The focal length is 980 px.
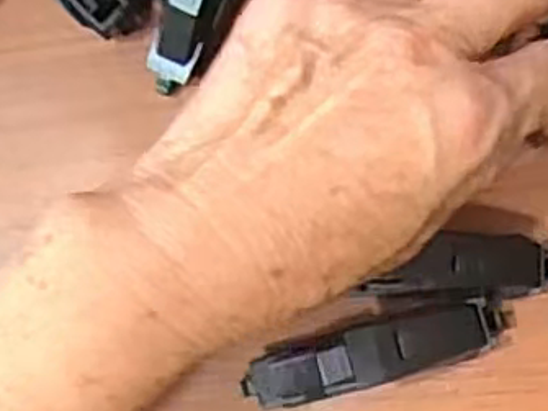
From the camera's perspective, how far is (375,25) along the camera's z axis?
0.25 m

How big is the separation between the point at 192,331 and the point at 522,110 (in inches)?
3.96

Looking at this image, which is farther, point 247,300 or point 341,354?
point 341,354

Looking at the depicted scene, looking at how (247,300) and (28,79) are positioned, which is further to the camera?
(28,79)

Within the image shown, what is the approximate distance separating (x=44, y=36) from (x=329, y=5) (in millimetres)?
135

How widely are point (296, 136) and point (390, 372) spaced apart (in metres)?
0.08

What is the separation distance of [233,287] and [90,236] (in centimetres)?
3.7

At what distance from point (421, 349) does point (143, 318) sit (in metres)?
0.10

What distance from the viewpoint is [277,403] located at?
30.6 cm

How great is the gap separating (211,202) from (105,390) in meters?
0.05

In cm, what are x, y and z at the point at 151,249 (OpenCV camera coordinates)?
(-3.0, 1.1, 23.7)

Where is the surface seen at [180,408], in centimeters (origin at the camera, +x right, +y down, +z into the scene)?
(-3.0, 6.6, 31.5)

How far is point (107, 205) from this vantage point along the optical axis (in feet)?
0.80

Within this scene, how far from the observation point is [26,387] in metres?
0.23

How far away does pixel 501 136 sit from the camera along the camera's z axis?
9.85 inches

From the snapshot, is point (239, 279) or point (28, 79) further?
point (28, 79)

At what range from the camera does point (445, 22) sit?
0.823 feet

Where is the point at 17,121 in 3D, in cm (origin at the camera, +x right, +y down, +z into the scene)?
(-8.9, -2.9, 34.6)

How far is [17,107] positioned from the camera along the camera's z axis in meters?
0.35

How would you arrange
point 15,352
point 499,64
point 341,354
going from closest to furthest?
1. point 15,352
2. point 499,64
3. point 341,354

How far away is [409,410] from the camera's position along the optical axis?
1.009 ft

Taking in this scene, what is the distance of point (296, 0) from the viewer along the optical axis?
0.26 m

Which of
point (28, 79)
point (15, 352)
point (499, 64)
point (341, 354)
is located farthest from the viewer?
point (28, 79)
